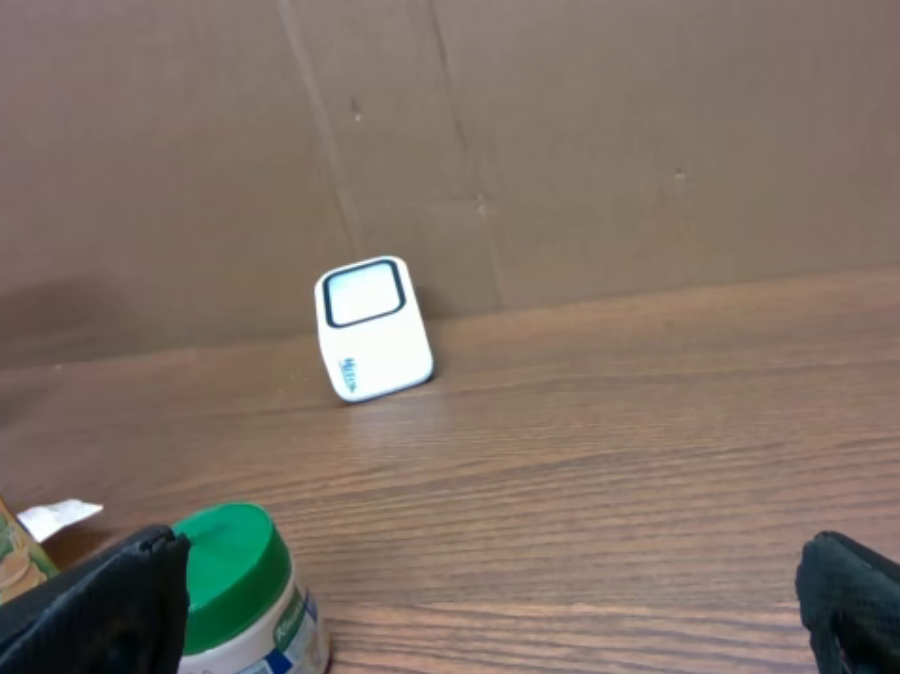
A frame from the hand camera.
Camera-to-jar at (257, 637) range?
Answer: 25.5 cm
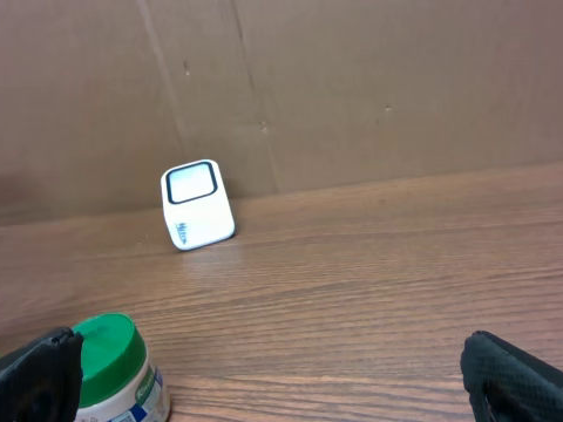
Camera-to-jar at (124, 396) range?
Answer: 25.5 cm
